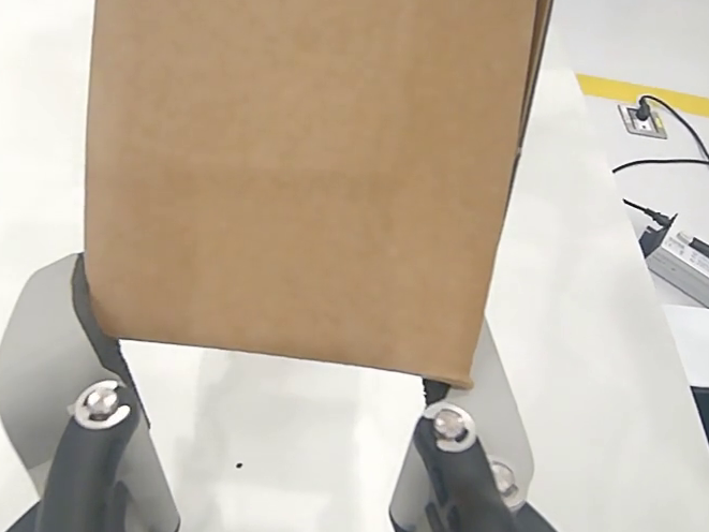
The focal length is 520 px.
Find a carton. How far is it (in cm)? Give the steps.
Position in the image: (301, 145)
Edge pixels: (94, 22), (534, 83)
Size in pixels = sqrt((534 - 94)^2 + (83 - 22)^2) = 444 px
Real size: about 8.0 cm
Distance = focal length * real size / size in pixels = 520 * 8.0 / 444 = 9.4 cm
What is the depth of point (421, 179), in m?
0.094
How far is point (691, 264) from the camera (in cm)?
107.0
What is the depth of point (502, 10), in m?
0.087
